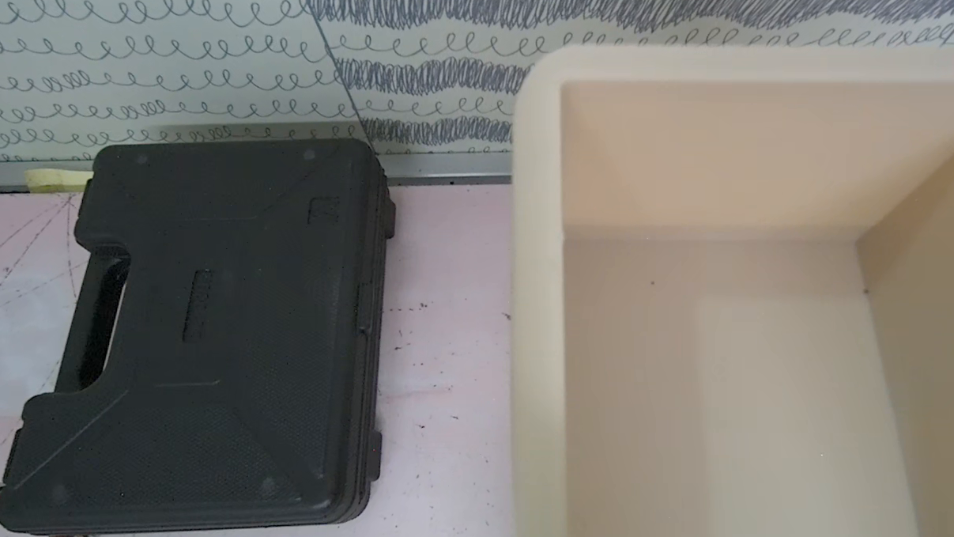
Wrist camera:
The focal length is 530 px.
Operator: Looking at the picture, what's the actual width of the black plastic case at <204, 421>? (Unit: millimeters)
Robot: around 197 millimeters
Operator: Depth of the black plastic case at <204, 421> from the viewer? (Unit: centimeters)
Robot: around 29.5 centimeters
